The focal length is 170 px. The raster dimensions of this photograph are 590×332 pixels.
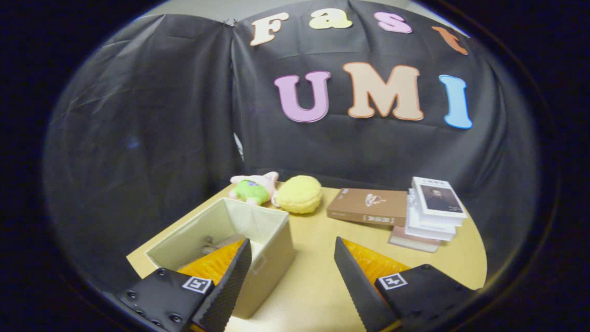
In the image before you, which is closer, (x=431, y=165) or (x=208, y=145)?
(x=431, y=165)

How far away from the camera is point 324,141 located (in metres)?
0.866

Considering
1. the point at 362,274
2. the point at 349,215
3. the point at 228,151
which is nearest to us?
the point at 362,274

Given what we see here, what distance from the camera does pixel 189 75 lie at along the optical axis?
614mm

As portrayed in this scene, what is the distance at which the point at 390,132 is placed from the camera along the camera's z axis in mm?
693

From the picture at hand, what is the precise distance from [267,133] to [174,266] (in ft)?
2.981

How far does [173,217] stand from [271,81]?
0.968 meters

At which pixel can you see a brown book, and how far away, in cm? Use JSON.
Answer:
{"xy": [368, 206], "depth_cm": 49.5}

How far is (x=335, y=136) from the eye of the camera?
2.723 feet

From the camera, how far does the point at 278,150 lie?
1.011 m

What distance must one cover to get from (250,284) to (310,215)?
14.67 inches

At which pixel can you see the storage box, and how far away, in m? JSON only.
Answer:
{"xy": [269, 242], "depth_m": 0.269}

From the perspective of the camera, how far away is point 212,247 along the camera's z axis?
1.164 feet

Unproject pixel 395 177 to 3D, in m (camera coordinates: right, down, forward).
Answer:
(0.505, 0.057, 0.747)

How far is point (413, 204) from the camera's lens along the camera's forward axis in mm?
445

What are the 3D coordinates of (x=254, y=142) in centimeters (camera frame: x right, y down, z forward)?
(-26.0, -17.7, 106.1)

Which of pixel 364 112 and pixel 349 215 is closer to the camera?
pixel 349 215

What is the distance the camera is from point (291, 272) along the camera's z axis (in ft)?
1.125

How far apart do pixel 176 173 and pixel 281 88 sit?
0.739 meters

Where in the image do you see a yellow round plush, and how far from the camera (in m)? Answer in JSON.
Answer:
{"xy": [299, 193], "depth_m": 0.555}
